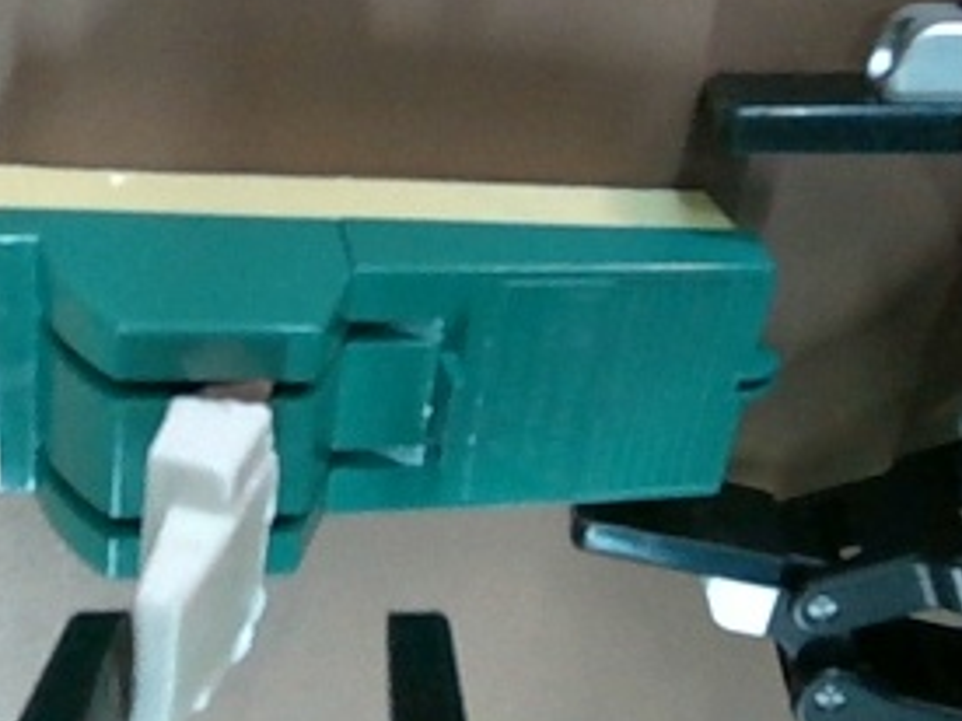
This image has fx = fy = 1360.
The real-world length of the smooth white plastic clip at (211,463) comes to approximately 3.7 centimetres.
